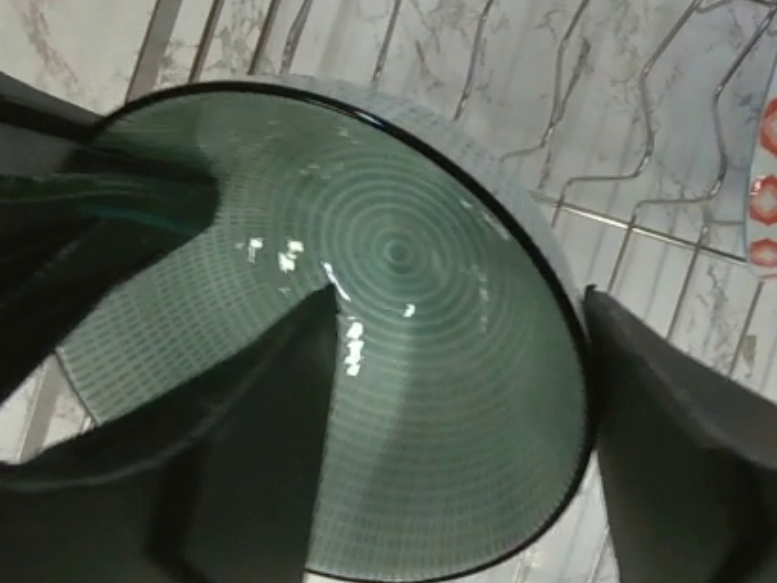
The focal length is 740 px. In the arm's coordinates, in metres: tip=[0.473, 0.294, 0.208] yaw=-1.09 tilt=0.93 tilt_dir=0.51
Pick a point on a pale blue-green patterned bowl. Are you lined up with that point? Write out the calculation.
Pale blue-green patterned bowl: at (351, 189)
Going straight down, the gripper lands at: (463, 301)
Offset right in the picture ≈ -0.024 m
Offset up in the picture ≈ 0.025 m
Picture right, in the arm's axes = (cos(yaw), sin(yaw)) = (cos(-1.09), sin(-1.09)) = (0.462, -0.887)
Picture up, in the arm's axes = (-sin(yaw), cos(yaw)) = (0.887, 0.462)
Move = offset right × picture right + offset up × picture up = -0.024 × (0.462, -0.887) + 0.025 × (0.887, 0.462) = (0.011, 0.033) m
New position = tip + move = (0.473, 0.294) + (0.011, 0.033) = (0.484, 0.327) m
Length of the move = √(0.011² + 0.033²) = 0.035 m
Lined up (within 0.02 m)? 0.035 ≥ 0.02, so no
